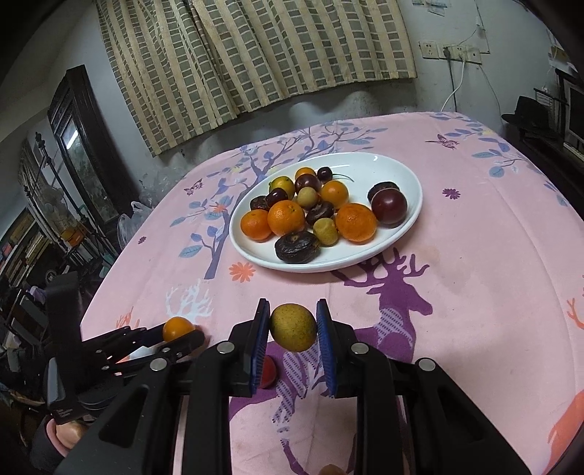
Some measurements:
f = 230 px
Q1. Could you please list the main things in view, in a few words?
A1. Gripper, dish, round fruit-like items, tablecloth, curtain

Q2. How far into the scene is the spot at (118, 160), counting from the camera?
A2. 113.3 centimeters

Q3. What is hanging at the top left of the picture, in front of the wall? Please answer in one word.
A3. Curtain

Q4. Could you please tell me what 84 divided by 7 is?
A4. It is 12.

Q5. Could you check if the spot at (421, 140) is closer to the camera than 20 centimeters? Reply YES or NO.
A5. NO

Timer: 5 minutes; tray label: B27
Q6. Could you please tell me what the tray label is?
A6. B27

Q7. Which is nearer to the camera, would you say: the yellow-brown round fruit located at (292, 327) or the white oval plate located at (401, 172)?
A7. the yellow-brown round fruit

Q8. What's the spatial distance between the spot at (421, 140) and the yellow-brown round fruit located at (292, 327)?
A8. 45.5 centimeters

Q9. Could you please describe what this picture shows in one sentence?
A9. A black gripper holds a small round yellow-brown item above a pink patterned tablecloth, with a white dish of assorted round, fruit-like items further back.

